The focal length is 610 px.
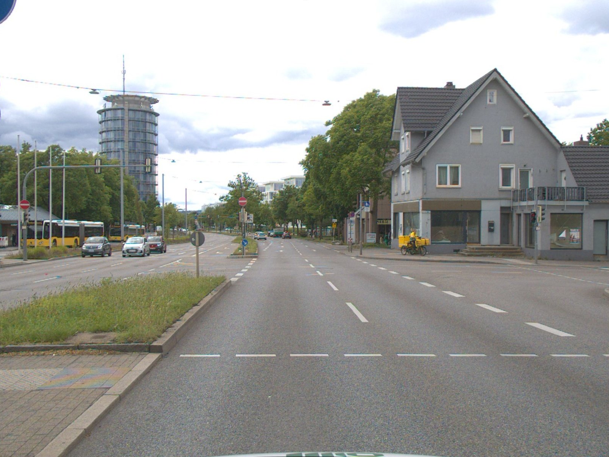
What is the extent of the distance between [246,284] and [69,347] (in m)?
10.9

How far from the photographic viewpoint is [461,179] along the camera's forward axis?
42.0 metres

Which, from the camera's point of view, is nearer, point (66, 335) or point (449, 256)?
point (66, 335)

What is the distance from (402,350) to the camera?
8392 mm

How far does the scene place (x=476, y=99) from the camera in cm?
4200

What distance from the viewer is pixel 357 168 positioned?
56.7 metres

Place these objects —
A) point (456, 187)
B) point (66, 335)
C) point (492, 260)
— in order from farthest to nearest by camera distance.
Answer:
point (456, 187)
point (492, 260)
point (66, 335)

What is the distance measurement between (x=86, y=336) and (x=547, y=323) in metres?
7.78

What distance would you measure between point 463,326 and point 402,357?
311 centimetres

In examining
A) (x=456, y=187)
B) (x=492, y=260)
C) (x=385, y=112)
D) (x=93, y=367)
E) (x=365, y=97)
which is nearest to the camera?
(x=93, y=367)

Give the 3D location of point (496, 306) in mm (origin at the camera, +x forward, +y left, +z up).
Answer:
(13482, -4217, -1633)

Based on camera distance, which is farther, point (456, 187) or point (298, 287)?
point (456, 187)

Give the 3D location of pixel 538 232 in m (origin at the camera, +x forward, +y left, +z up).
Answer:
(38.47, -14.59, -0.20)

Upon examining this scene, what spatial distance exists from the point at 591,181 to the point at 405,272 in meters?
20.8

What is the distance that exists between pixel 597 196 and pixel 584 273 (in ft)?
37.7

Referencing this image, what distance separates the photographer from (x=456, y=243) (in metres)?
42.0

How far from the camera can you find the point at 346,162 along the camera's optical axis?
190ft

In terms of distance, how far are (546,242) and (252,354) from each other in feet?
111

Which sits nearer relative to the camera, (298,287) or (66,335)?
(66,335)

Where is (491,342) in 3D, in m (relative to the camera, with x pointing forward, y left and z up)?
(8.94, -2.72, -1.58)

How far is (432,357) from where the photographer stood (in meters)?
7.93

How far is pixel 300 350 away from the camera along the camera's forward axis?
8277 mm

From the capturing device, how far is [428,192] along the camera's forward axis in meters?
41.9
